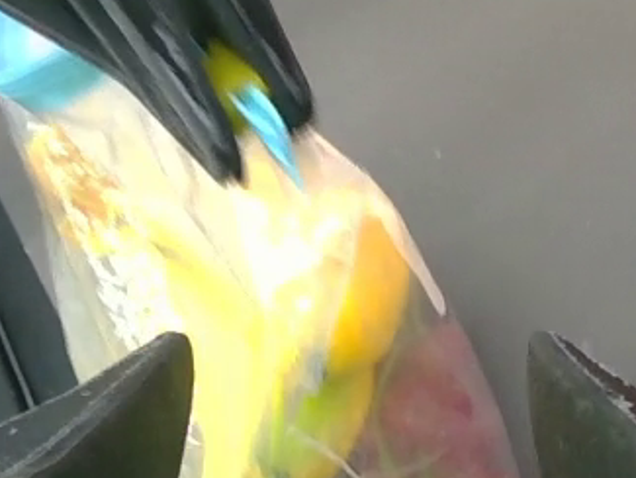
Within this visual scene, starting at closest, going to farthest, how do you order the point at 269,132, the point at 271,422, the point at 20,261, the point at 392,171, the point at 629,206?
the point at 269,132 → the point at 271,422 → the point at 629,206 → the point at 392,171 → the point at 20,261

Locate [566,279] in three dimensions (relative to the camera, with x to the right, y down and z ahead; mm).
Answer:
(117, 19, 352)

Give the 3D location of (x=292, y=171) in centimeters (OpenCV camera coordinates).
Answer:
(-0.4, -1.2, 13.3)

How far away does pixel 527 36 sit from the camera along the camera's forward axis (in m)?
0.464

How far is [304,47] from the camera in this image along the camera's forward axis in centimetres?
53.8

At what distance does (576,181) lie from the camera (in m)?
0.384

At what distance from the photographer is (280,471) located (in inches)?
6.83

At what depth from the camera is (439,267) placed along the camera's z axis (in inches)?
15.04

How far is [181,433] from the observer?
0.141 m

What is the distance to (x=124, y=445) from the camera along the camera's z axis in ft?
0.356

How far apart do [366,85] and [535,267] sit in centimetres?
18.4

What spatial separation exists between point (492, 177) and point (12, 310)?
0.996ft

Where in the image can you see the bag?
(337, 416)

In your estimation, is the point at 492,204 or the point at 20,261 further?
the point at 20,261

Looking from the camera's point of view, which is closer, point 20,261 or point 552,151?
point 552,151

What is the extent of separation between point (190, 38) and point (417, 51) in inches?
15.56

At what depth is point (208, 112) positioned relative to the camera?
118 mm

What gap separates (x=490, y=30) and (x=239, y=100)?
0.396 m
